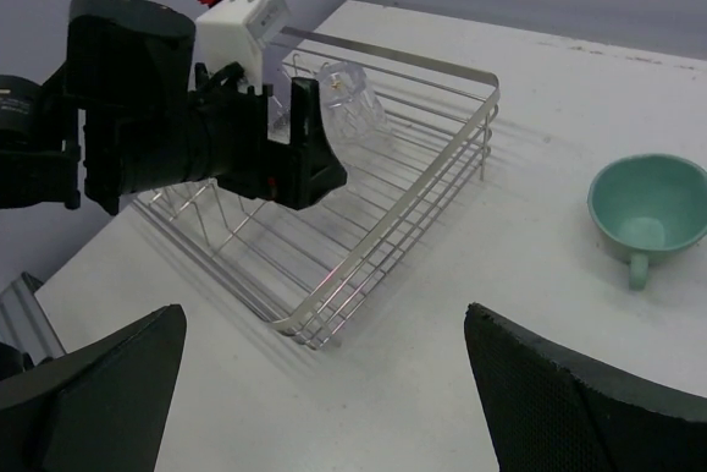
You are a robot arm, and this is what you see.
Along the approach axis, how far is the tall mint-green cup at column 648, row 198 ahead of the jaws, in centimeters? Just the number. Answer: 21.1
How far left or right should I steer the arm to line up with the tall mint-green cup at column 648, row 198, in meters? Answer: 0.276 right
